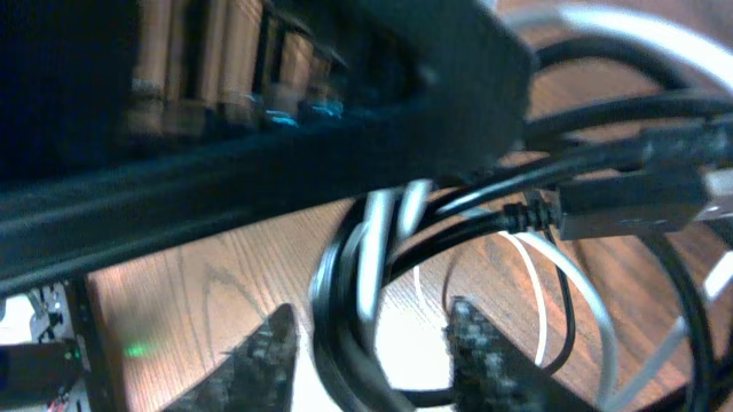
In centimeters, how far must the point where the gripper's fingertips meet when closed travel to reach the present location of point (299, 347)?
24.7

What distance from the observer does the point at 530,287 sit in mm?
257

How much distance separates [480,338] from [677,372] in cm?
22.3

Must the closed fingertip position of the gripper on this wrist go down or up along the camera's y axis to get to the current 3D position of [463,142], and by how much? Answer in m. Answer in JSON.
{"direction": "up", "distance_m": 0.043}

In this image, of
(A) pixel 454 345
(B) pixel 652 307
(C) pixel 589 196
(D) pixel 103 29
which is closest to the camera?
(D) pixel 103 29

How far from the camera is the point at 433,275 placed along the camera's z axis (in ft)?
0.947

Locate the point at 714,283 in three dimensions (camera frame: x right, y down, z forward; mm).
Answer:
(206, 46, 216)

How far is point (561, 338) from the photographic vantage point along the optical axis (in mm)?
241

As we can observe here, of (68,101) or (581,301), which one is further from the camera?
(581,301)

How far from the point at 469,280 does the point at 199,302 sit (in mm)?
274

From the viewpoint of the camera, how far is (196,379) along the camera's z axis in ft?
1.176

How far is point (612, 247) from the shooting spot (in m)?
0.243

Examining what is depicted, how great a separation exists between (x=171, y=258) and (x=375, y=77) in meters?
0.443

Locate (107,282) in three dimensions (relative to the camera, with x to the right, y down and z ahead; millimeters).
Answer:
(-319, 97, 458)

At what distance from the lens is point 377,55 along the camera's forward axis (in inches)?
1.67

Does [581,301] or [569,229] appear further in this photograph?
[581,301]

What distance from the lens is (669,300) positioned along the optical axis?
0.223 m

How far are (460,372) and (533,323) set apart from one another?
0.194 m

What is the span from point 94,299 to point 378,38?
553mm

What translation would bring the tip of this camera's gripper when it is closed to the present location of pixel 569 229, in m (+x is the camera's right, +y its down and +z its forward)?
(0.038, -0.030, -0.027)

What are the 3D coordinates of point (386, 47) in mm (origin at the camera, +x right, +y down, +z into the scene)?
(3, -18, 42)

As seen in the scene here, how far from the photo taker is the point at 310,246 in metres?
0.344

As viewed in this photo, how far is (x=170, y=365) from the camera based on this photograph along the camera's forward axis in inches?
14.85

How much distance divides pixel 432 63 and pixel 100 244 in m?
0.039

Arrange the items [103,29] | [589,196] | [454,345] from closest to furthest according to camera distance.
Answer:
[103,29] → [589,196] → [454,345]

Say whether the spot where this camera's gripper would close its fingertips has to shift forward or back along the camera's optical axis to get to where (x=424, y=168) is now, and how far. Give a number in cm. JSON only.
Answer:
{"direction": "back", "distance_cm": 4.8}

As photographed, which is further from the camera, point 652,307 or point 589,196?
point 652,307
